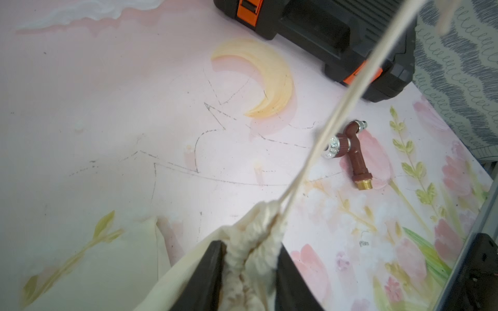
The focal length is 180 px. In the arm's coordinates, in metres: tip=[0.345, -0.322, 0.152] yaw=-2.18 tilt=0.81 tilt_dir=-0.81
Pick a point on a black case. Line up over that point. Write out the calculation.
Black case: at (338, 29)
Where the gripper would land: (246, 250)
Offset right in the picture ~ 0.180 m
Offset up in the picture ~ 0.298 m
Picture right, in the arm's axes = (cos(yaw), sin(yaw)) = (cos(-2.18), sin(-2.18)) = (-0.572, -0.820)
Picture up, in the arm's axes = (-sin(yaw), cos(yaw)) = (0.820, -0.572)
Move = offset right * picture right + offset up * picture up = 0.180 * (-0.572, -0.820) + 0.298 * (0.820, -0.572) = (0.141, -0.318) m
New position = tip + move = (0.345, -0.322) + (0.141, -0.318) = (0.486, -0.640) m
Distance to move = sqrt(0.141**2 + (-0.318)**2) = 0.348 m
Lined up before the move (within 0.02 m)? 0.348 >= 0.02, so no
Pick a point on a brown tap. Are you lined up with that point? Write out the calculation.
Brown tap: at (343, 145)
Where the gripper would land: (246, 250)
Offset right in the picture ~ 0.174 m
Offset up in the picture ~ 0.109 m
Picture right, in the arm's axes = (cos(yaw), sin(yaw)) = (cos(-2.18), sin(-2.18)) = (-0.572, -0.820)
Picture up, in the arm's axes = (-sin(yaw), cos(yaw)) = (0.820, -0.572)
Move = offset right * picture right + offset up * picture up = 0.174 * (-0.572, -0.820) + 0.109 * (0.820, -0.572) = (-0.010, -0.205) m
New position = tip + move = (0.345, -0.322) + (-0.010, -0.205) = (0.335, -0.527) m
Distance to move = sqrt((-0.010)**2 + (-0.205)**2) = 0.205 m
Lined up (within 0.02 m)? 0.205 >= 0.02, so no
